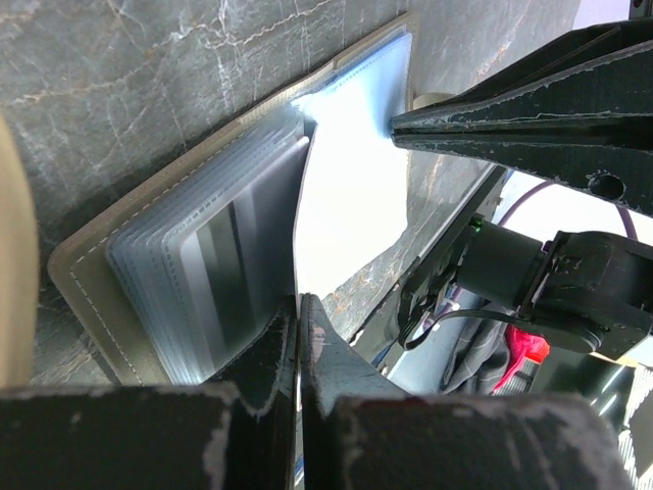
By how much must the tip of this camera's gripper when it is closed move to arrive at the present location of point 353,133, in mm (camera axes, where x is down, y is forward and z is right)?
(-60, 13, 19)

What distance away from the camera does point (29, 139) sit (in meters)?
0.075

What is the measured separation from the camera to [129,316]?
0.344 ft

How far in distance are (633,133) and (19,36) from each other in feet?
0.475

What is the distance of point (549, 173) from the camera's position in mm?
142

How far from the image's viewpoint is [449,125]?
0.159 m

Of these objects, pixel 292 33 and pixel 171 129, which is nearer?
pixel 171 129

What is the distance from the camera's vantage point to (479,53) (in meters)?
0.261

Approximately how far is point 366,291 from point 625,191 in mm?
153

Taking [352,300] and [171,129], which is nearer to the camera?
[171,129]

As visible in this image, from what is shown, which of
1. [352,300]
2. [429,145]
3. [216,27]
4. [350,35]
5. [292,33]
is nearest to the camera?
[216,27]

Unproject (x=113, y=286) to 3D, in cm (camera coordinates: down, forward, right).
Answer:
(0.9, 9.8, -4.9)

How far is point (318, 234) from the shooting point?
17.0 cm

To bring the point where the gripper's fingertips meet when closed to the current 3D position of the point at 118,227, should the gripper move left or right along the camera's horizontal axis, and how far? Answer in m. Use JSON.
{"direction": "left", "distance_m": 0.036}

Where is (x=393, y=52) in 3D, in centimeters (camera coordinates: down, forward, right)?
(-7.0, 16.2, 2.4)

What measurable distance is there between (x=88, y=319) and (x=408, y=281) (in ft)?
0.850

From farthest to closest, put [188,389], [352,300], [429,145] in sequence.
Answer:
1. [352,300]
2. [429,145]
3. [188,389]

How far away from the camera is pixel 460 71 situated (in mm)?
247

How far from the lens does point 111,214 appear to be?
0.093 metres

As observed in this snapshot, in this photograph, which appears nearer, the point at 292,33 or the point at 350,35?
the point at 292,33

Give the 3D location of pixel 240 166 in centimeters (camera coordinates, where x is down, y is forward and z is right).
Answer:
(-2.0, 11.0, -2.2)

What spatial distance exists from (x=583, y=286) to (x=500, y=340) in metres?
0.455

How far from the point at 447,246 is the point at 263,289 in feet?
0.822

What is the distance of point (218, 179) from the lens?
10.6 cm

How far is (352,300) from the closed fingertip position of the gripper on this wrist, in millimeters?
102

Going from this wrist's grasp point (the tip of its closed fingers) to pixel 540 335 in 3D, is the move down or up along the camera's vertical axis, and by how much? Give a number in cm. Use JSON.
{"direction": "down", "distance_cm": 5.1}

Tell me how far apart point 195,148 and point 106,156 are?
0.023 meters
